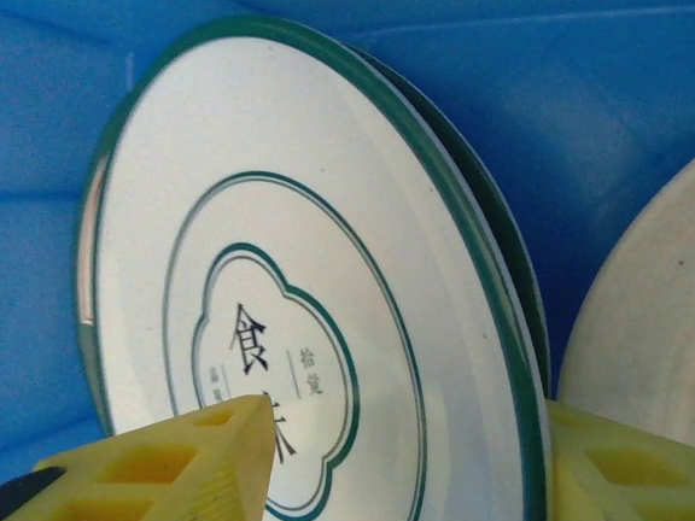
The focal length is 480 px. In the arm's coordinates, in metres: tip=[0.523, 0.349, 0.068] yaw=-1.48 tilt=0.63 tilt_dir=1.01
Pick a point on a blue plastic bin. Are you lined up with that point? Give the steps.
Blue plastic bin: at (603, 105)
Spot straight below the gripper: (395, 415)
Gap right in the image ≈ 0.033 m
Gap up in the image ≈ 0.064 m
Image right, in the arm's axes = (cos(yaw), sin(yaw)) = (cos(-1.48), sin(-1.48)) = (0.091, -0.996)
Image up, in the arm's axes = (-sin(yaw), cos(yaw)) = (0.996, 0.091)
Move = gap right × image right + gap up × image up = 0.033 × (0.091, -0.996) + 0.064 × (0.996, 0.091) = (0.067, -0.027) m
Goal = tip + move = (0.523, 0.349) + (0.067, -0.027) = (0.590, 0.322) m
Length of the move = √(0.067² + (-0.027)²) = 0.072 m
Lined up (within 0.02 m)? 0.072 ≥ 0.02, so no
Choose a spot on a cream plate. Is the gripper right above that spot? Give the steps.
Cream plate: at (688, 323)
Spot straight below the gripper: (395, 415)
Gap right in the image ≈ 0.051 m
Gap up in the image ≈ 0.018 m
Image right, in the arm's axes = (cos(yaw), sin(yaw)) = (cos(-1.48), sin(-1.48)) = (0.091, -0.996)
Image up, in the arm's axes = (-sin(yaw), cos(yaw)) = (0.996, 0.091)
Move = gap right × image right + gap up × image up = 0.051 × (0.091, -0.996) + 0.018 × (0.996, 0.091) = (0.023, -0.049) m
Goal = tip + move = (0.523, 0.349) + (0.023, -0.049) = (0.546, 0.300) m
Length of the move = √(0.023² + (-0.049)²) = 0.054 m
Lined up (within 0.02 m)? 0.054 ≥ 0.02, so no
